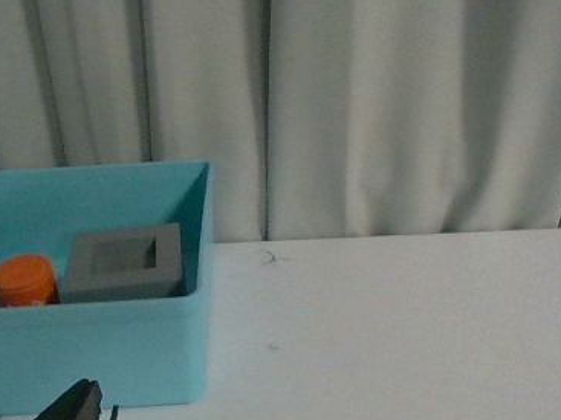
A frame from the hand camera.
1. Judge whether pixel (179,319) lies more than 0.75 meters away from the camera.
no
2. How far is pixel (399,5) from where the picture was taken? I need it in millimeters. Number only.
550
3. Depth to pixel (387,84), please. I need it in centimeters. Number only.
58.8
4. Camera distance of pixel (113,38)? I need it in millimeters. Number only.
540
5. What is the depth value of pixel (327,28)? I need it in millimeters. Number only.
537
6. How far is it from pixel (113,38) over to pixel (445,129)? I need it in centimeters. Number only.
32.8
